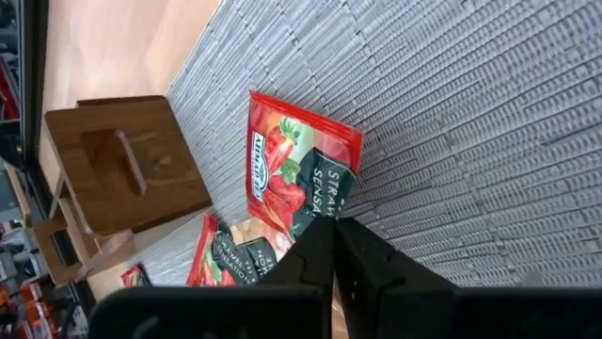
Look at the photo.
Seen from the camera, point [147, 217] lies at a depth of 6.6in.
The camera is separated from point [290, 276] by 2.5in.
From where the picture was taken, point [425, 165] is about 4.1in away.
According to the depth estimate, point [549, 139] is 3.2in from the camera.
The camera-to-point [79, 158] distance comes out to 6.1in.
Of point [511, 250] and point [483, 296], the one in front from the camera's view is point [483, 296].
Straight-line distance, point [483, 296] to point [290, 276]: 1.4in.
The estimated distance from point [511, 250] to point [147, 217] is 6.6in.
